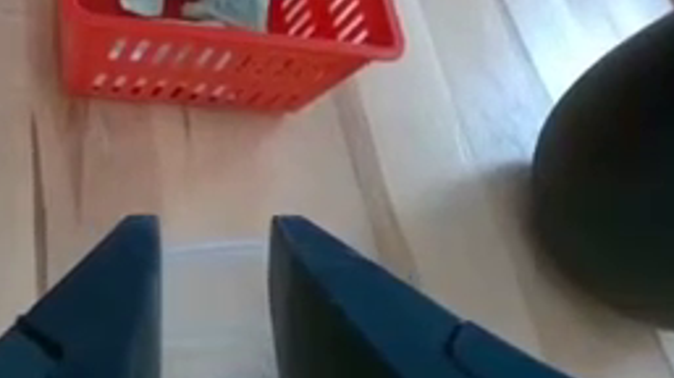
camera to the spot at <263, 174> distance pls
A) 0.140m
B) 0.305m
Answer: B
camera to the spot at <195, 11> distance pls
A) 0.110m
B) 0.065m
C) 0.312m
D) 0.185m
Answer: C
camera to the spot at <124, 93> distance pls
A) 0.284m
B) 1.312m
C) 0.610m
D) 0.132m
Answer: A
camera to the spot at <465, 227> distance pls
A) 0.183m
B) 0.336m
Answer: B
camera to the spot at <284, 111> distance pls
A) 0.664m
B) 0.317m
Answer: B
camera to the spot at <247, 227> distance pls
A) 0.133m
B) 0.291m
C) 1.397m
D) 0.638m
Answer: B
